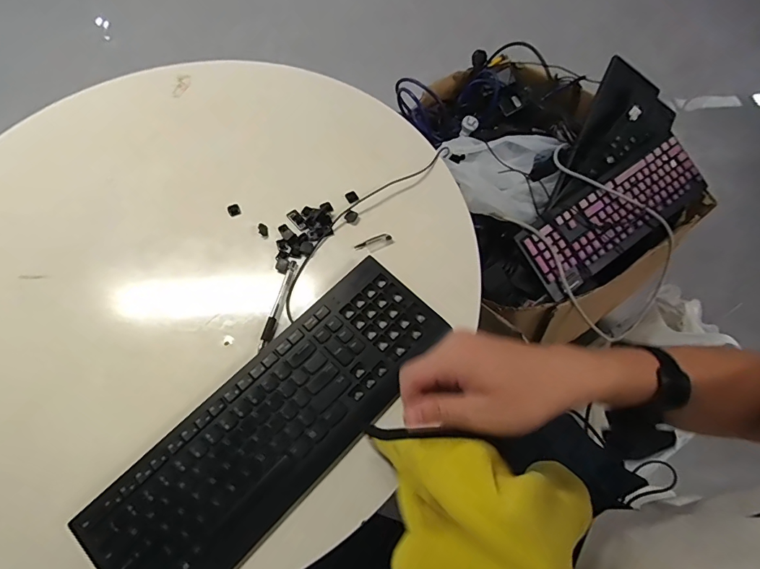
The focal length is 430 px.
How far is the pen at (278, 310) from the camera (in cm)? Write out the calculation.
Edge pixels: (294, 260), (263, 348)
Physical size across the line of sight: about 11.6 cm
Size in pixels = sqrt((294 - 263)^2 + (348 - 260)^2) = 93 px
Depth = focal length * physical size / size in pixels = 430 * 11.6 / 93 = 53.6 cm
